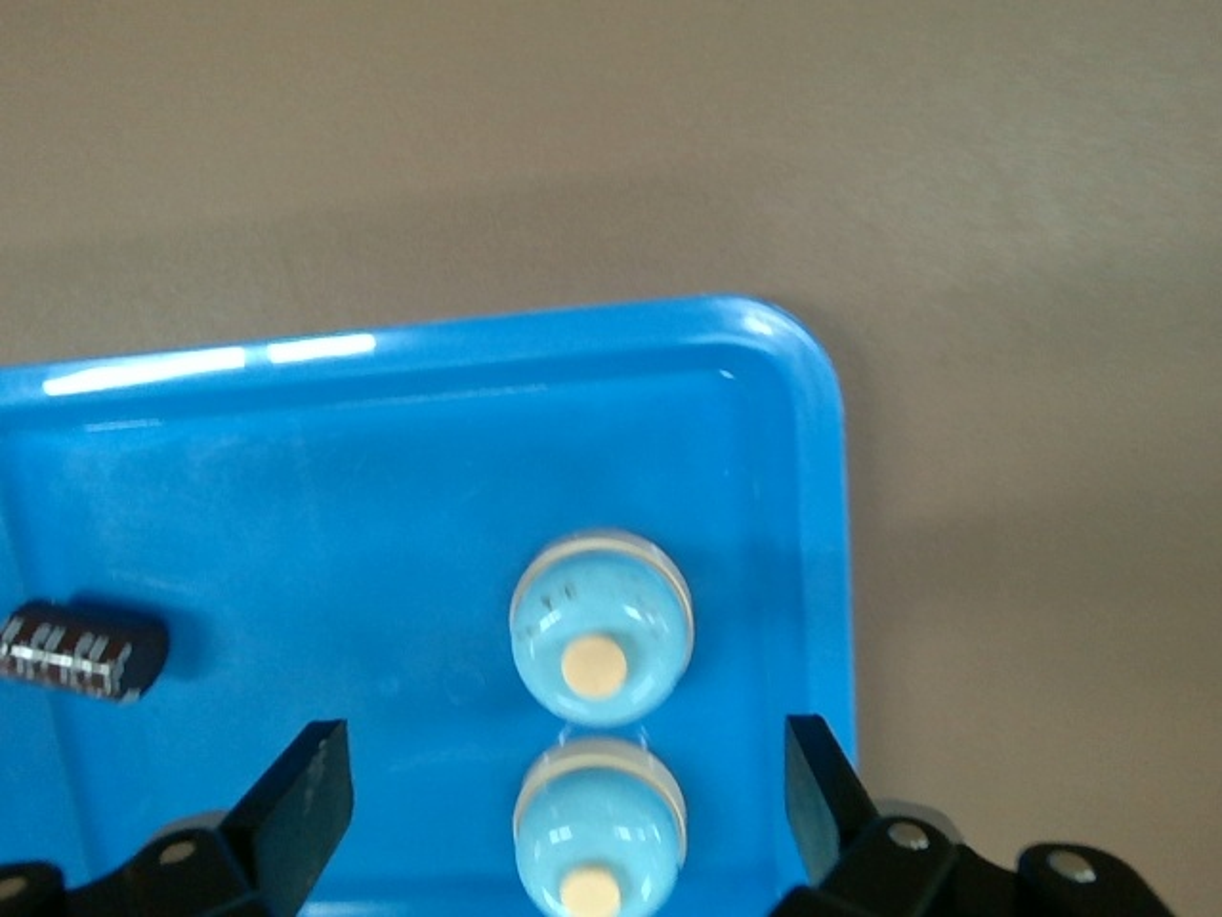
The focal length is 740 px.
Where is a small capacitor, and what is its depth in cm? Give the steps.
Location: (90, 650)
Endpoints: (73, 691), (90, 608)
Size in the image = sqrt((90 - 73)^2 + (691 - 608)^2) = 85 px
Physical size ≈ 2.9 cm
Distance from the camera = focal length * physical size / size in the image = 740 * 2.9 / 85 = 25.2 cm
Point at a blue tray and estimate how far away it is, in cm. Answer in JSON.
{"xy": [329, 507], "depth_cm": 26.9}
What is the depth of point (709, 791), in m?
0.276
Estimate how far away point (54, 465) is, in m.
0.276
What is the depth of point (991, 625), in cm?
25.9
